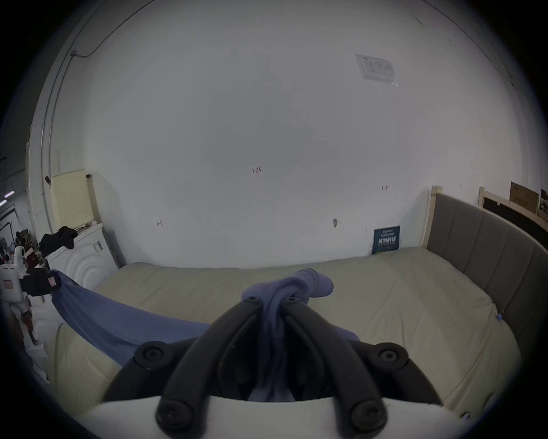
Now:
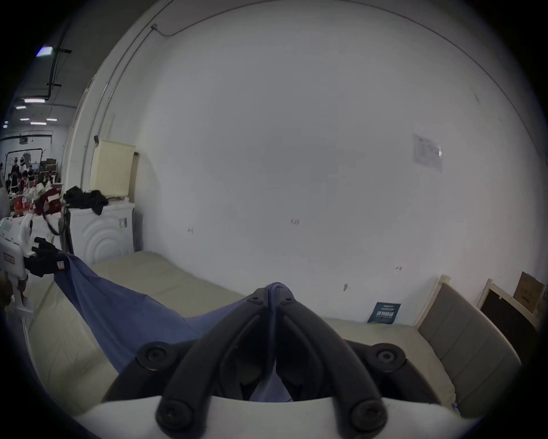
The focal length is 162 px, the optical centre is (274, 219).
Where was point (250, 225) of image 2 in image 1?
[212, 191]
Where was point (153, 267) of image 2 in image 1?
[138, 276]
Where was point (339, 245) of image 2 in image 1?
[311, 178]
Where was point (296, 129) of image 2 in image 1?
[230, 79]
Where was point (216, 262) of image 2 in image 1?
[194, 245]
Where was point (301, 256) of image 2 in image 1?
[275, 204]
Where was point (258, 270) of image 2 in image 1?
[237, 236]
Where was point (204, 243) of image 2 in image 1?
[176, 230]
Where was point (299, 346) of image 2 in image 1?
on the gripper
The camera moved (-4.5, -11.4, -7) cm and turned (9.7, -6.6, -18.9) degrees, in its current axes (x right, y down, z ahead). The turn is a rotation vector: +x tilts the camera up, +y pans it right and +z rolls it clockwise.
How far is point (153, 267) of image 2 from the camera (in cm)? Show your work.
Match in image 1: (138, 276)
Lens distortion: too large to triangulate
Depth by eye ~ 84.4 cm
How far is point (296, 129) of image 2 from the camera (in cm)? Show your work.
Match in image 1: (230, 79)
Lens distortion: too large to triangulate
Depth by eye ~ 73.9 cm
